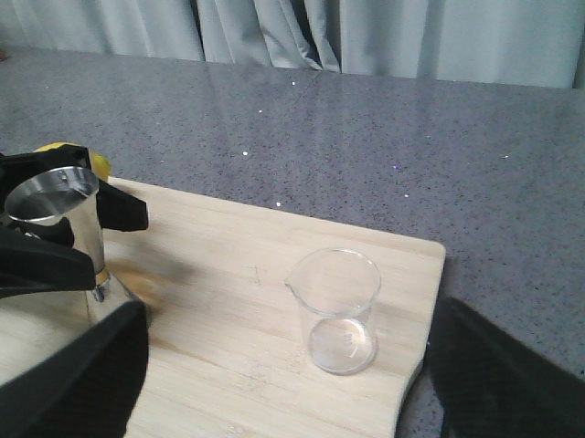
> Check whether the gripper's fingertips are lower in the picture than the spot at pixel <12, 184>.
Yes.
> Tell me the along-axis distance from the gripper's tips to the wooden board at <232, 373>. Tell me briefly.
12.7 cm ahead.
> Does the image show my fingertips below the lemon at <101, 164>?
Yes.
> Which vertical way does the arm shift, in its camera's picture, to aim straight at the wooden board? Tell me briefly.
Down, in the image.
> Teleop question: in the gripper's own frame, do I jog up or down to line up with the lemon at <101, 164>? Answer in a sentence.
Move the gripper down.
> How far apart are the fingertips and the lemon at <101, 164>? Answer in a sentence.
I estimate 34.0 cm.
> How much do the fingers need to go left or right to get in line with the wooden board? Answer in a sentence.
I'd say 3.8 cm to the left.
